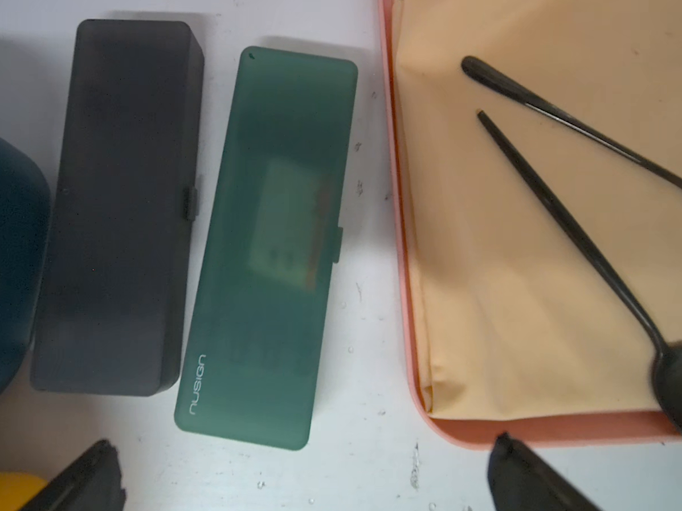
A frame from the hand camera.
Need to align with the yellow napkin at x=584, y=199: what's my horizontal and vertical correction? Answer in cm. right: 16.0, up: 0.9
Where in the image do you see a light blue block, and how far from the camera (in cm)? Light blue block not found
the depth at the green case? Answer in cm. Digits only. 20.6
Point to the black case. x=116, y=204
